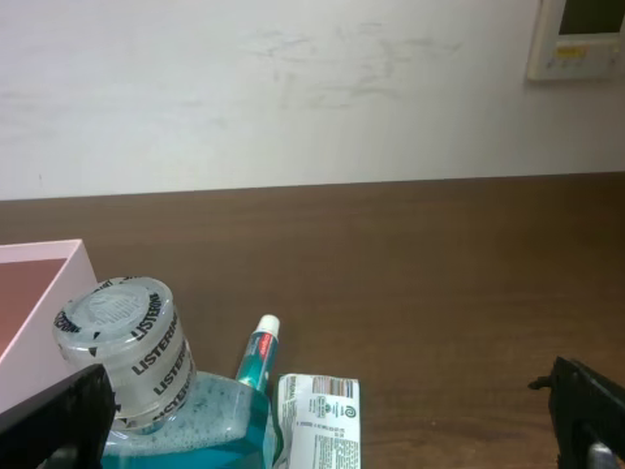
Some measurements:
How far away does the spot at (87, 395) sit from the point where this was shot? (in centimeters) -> ~7.9 centimeters
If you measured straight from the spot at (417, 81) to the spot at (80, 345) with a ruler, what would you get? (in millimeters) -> ~546 millimeters
